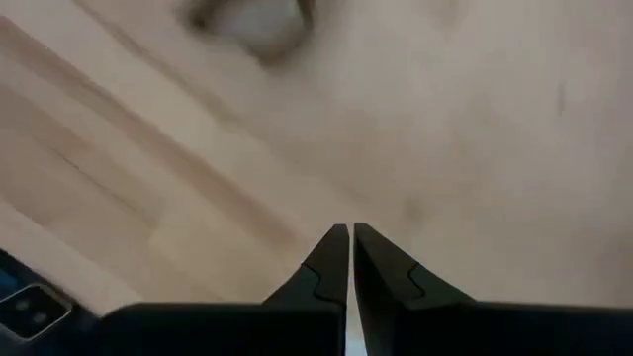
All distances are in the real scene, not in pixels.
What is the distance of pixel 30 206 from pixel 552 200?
436mm

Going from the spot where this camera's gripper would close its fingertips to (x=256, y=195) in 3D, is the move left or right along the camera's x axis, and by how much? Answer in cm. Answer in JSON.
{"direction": "left", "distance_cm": 6.1}

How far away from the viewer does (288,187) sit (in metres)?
0.258

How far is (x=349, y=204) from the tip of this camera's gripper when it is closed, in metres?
0.148

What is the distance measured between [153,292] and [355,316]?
0.181m

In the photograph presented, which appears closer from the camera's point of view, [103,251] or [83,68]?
[83,68]

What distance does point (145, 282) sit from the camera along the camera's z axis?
28.5 cm

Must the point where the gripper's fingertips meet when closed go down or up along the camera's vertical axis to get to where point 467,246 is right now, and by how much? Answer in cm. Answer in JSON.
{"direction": "down", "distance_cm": 3.5}

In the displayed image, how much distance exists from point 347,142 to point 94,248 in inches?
9.54

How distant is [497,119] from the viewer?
23.5 centimetres

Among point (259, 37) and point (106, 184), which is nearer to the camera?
point (259, 37)

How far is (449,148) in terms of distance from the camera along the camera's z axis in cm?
24.2

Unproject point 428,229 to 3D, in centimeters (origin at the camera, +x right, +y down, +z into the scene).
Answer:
(8.8, 4.0, 25.5)

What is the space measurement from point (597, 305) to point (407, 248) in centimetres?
15.7

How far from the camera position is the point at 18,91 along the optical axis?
26.2cm

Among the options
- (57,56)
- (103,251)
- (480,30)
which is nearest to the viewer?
(480,30)

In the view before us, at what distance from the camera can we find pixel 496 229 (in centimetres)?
25.0

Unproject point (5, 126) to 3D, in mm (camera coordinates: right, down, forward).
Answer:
(-264, -45, 268)

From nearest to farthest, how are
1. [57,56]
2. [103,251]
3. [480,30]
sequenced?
[480,30], [57,56], [103,251]

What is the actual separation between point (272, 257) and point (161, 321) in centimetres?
24.1

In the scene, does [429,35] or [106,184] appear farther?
[106,184]

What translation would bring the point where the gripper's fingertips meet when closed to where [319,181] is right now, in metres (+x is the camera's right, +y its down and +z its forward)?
(-0.009, -0.017, 0.146)

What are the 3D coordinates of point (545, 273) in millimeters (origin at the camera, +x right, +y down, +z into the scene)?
(182, 75, 253)

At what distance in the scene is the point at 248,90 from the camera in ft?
0.809

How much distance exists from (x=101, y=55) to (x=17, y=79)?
0.253ft

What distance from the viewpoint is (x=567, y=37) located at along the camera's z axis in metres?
0.222

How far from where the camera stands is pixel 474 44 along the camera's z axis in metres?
0.228
